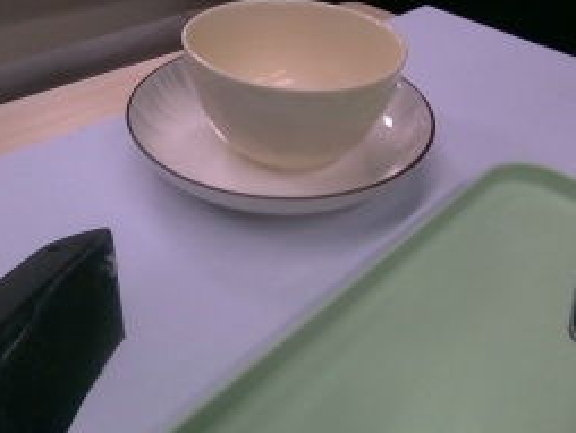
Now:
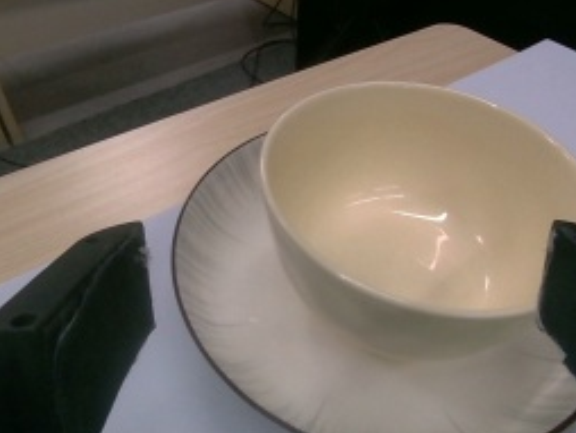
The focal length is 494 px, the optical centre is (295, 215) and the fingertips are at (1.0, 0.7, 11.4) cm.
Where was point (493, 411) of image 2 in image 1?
[368, 173]
